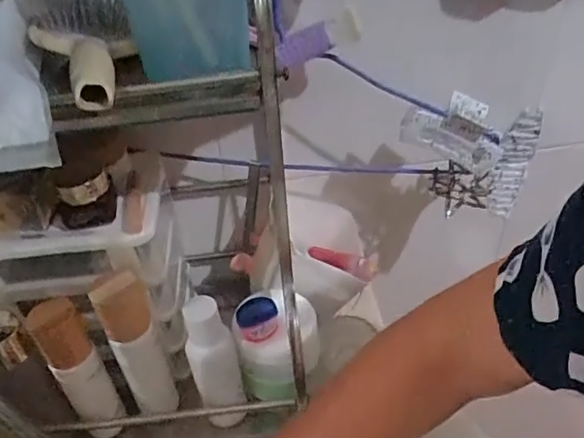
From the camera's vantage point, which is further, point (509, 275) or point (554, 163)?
point (554, 163)

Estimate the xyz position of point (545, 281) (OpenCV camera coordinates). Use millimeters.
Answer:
(132, 33, 280)

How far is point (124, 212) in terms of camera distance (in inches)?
17.60

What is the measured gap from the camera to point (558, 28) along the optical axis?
54.9 cm

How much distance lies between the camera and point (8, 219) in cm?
41.9

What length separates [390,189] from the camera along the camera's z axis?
23.91 inches

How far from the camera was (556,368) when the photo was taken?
0.929 feet

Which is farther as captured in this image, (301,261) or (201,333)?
(301,261)

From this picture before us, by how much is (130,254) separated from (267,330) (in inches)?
5.27

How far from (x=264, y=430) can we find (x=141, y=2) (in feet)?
1.287

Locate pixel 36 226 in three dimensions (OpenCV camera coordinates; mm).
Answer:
(-215, 7, 428)

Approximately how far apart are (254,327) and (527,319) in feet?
0.731

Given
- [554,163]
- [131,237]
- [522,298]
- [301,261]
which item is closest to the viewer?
[522,298]

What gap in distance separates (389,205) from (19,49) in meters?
0.418

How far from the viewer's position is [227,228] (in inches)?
23.52

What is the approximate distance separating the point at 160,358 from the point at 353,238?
263mm

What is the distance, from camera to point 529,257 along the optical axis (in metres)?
0.299

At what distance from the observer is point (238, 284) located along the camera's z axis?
67.9cm

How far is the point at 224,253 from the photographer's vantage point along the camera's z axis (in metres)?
0.616

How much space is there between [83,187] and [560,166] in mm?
503

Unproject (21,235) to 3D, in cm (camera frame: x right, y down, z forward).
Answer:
(-22.5, 1.4, 42.2)

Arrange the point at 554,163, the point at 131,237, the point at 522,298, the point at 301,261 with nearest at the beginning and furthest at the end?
the point at 522,298 → the point at 131,237 → the point at 301,261 → the point at 554,163

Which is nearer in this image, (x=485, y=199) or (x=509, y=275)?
(x=509, y=275)
